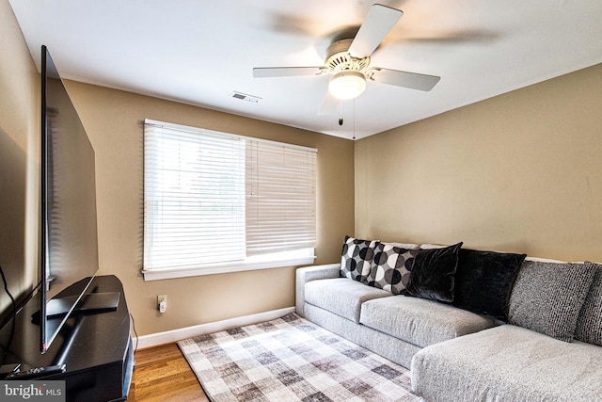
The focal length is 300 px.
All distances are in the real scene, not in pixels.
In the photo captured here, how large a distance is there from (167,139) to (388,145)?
8.47ft

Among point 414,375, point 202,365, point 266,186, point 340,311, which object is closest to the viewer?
point 414,375

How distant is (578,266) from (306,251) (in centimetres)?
259

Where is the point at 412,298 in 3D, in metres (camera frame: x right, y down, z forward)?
(0.98, 0.86, 2.65)

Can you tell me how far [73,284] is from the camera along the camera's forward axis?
128cm

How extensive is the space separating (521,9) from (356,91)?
3.13 ft

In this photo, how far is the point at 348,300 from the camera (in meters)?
2.82

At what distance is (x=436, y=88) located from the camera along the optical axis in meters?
2.65

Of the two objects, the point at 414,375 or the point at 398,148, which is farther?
the point at 398,148

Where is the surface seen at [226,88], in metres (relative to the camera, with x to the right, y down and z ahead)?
(-0.66, -0.99, 2.67)

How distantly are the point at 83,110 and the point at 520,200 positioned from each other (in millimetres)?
3785

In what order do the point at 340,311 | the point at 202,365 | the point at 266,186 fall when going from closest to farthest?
the point at 202,365 → the point at 340,311 → the point at 266,186

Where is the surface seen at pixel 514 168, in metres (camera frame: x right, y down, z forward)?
(1.86, -0.29, 2.63)

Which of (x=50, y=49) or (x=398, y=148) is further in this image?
(x=398, y=148)

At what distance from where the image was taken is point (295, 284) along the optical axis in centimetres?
366

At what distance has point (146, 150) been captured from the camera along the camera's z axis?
9.11 ft

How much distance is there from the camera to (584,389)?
51.8 inches

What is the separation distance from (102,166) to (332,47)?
7.03 ft

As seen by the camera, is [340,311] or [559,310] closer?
[559,310]

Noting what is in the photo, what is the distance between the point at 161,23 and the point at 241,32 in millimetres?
457

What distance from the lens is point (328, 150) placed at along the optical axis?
4.11 metres

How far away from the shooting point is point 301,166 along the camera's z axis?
3787 mm

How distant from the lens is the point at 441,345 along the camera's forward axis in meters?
1.79
